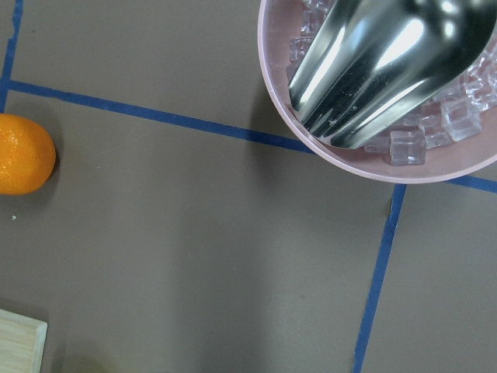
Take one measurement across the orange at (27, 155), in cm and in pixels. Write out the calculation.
True size: about 6.8 cm
Endpoints: (27, 119), (27, 192)
Size in pixels = 192 - 119 = 73 px
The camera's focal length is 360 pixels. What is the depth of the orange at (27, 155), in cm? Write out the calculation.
Distance = focal length * true size / size in pixels = 360 * 6.8 / 73 = 33.5 cm
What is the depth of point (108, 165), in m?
0.36
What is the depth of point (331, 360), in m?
0.34
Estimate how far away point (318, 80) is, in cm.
26.6
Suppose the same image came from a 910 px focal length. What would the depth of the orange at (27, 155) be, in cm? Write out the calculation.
Distance = focal length * true size / size in pixels = 910 * 6.8 / 73 = 84.8 cm
